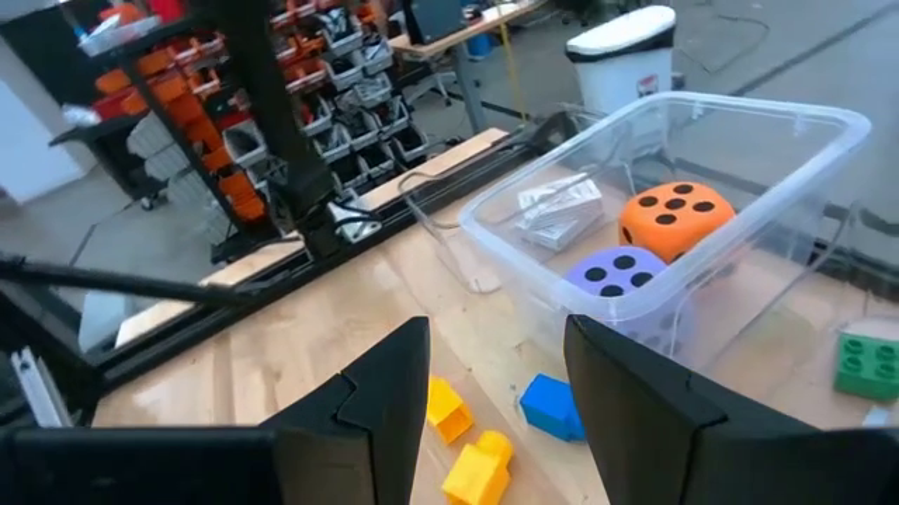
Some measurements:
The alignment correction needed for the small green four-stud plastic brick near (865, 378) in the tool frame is 26.3 centimeters right and 12.5 centimeters down.
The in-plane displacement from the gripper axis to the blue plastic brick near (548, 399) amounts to 6.4 centimeters right and 17.2 centimeters down.
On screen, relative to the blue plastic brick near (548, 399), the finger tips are higher.
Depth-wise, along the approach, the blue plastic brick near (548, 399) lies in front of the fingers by 19.4 centimeters.
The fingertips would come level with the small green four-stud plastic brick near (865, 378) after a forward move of 15.5 centimeters.
